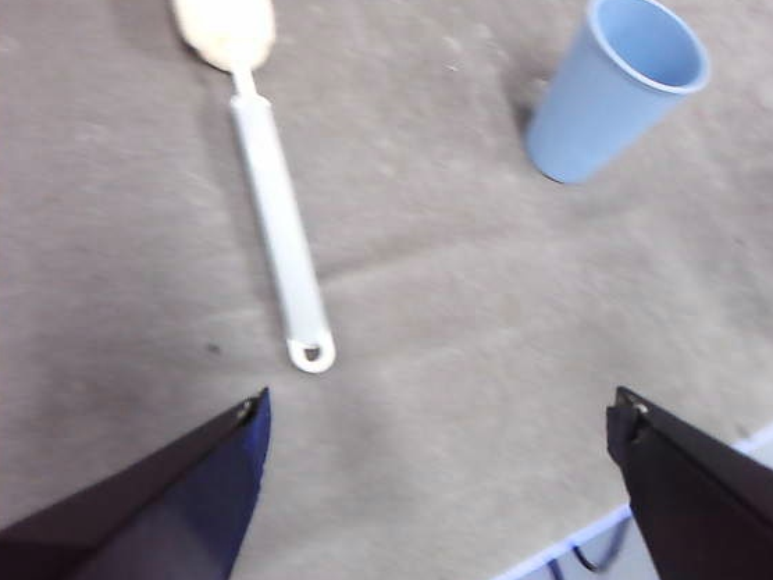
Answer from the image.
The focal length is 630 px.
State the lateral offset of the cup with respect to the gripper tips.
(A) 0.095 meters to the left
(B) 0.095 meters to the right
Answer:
(B)
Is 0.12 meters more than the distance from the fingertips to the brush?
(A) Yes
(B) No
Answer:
(B)
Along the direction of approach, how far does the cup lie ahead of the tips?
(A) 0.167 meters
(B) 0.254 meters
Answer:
(B)
